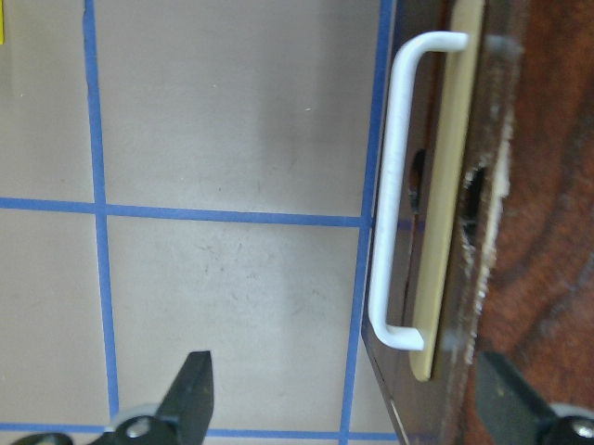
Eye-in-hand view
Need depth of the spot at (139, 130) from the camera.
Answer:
Around 37.3 cm.
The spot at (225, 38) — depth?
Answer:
Estimated at 35.6 cm.
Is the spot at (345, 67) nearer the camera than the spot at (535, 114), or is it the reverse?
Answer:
the spot at (535, 114)
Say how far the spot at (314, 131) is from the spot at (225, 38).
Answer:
That's roughly 10.6 cm.
